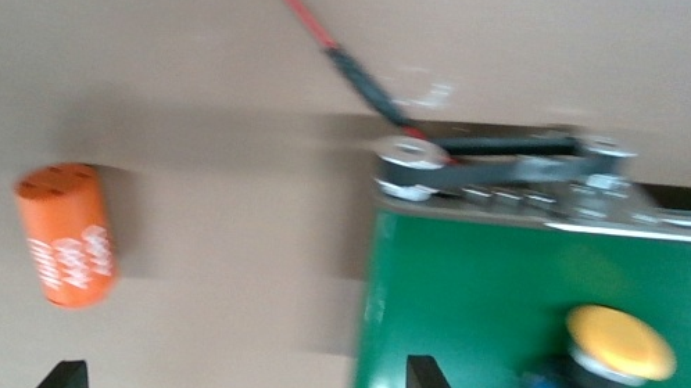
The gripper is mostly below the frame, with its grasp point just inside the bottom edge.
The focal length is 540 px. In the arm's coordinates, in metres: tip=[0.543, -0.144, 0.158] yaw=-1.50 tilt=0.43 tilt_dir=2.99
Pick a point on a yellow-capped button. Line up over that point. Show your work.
Yellow-capped button: pixel (616, 352)
Going straight down, the gripper lands at: (294, 133)
Error right in the image ≈ 0.159 m
Error up in the image ≈ -0.069 m
Image right, in the arm's axes = (cos(yaw), sin(yaw)) = (cos(-1.50), sin(-1.50)) = (0.071, -0.997)
Image up, in the arm's axes = (-sin(yaw), cos(yaw)) = (0.997, 0.071)
Move = error right * image right + error up * image up = 0.159 * (0.071, -0.997) + (-0.069) * (0.997, 0.071) = (-0.058, -0.163) m
Goal = tip + move = (0.543, -0.144) + (-0.058, -0.163) = (0.485, -0.307) m
Length of the move = sqrt((-0.058)^2 + (-0.163)^2) = 0.173 m
Lined up before moving (within 0.02 m)? 0.173 >= 0.02, so no
